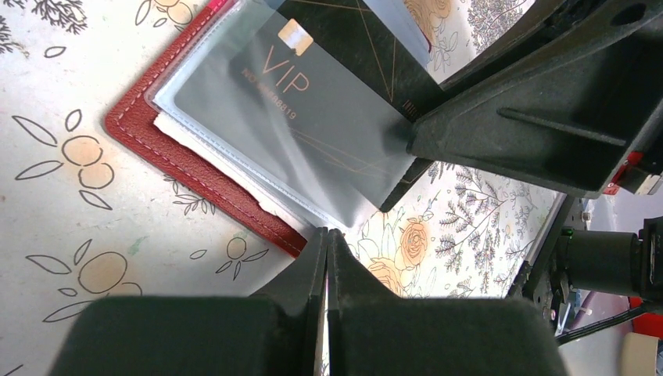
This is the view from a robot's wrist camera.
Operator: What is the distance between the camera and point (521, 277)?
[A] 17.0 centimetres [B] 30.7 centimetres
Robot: [B] 30.7 centimetres
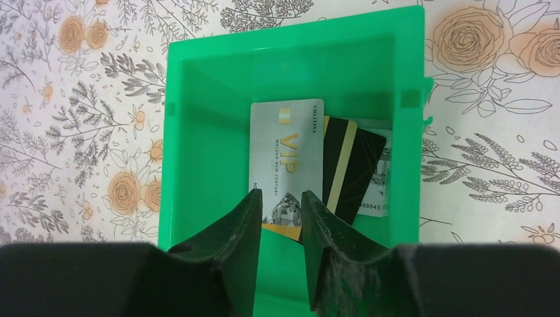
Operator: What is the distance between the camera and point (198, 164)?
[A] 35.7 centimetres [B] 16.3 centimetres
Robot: [B] 16.3 centimetres
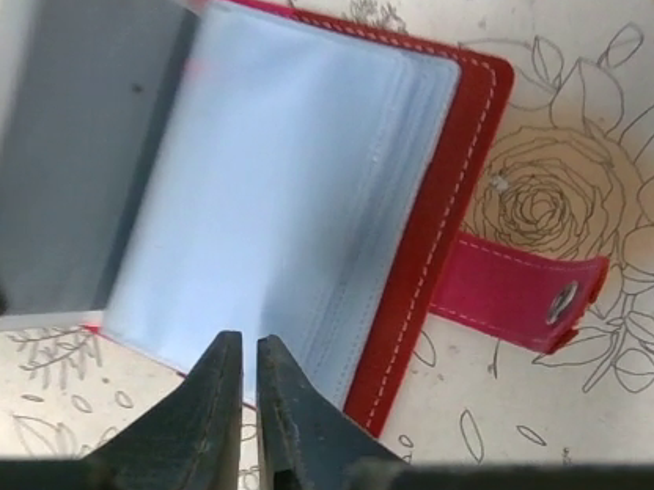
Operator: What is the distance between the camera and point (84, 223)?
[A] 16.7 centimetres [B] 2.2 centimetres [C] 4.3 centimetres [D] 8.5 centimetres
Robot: [A] 16.7 centimetres
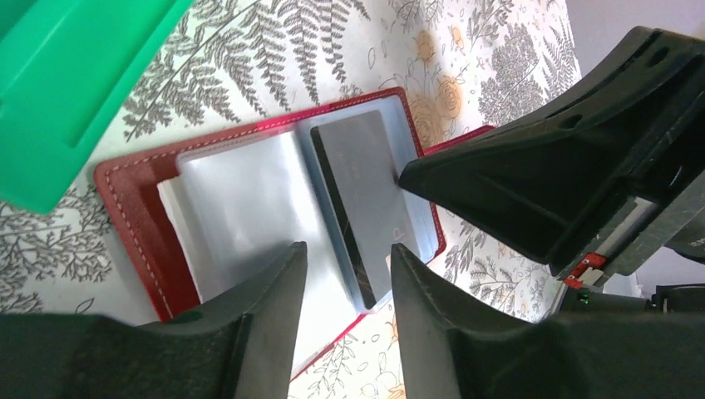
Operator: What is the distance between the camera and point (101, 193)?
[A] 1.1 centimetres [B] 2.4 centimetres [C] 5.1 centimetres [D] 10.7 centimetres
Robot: [D] 10.7 centimetres
